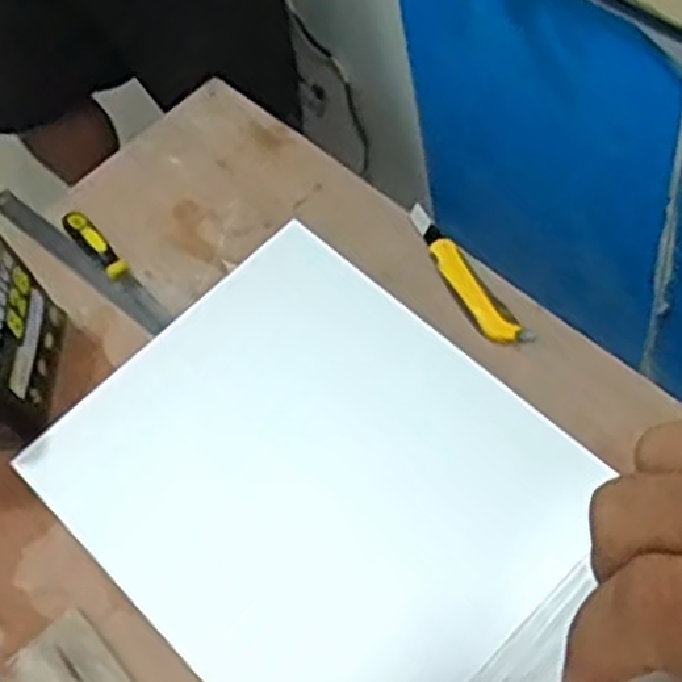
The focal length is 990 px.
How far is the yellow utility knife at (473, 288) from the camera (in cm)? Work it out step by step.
Opposite edges: (410, 210), (517, 344)
Actual size parallel to the image plane ≈ 18.8 cm
Apparent size = √((517 - 410)² + (344 - 210)²) = 171 px
Depth = focal length · actual size / apparent size = 990 · 18.8 / 171 = 108.8 cm
